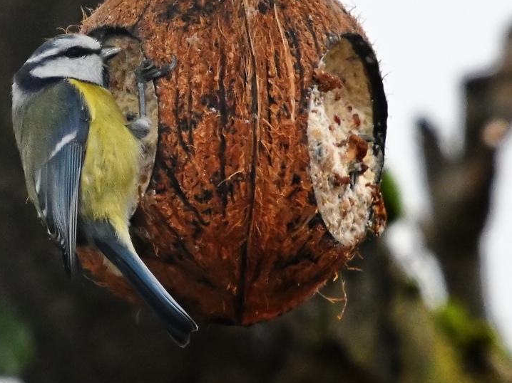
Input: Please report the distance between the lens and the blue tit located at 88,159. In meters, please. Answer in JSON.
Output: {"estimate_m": 0.514}
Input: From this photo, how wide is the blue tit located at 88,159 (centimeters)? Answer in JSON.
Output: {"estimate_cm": 4.4}
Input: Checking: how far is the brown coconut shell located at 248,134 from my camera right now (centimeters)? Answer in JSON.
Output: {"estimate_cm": 45.4}
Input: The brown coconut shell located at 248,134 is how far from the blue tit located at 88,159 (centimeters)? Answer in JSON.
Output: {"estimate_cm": 8.0}
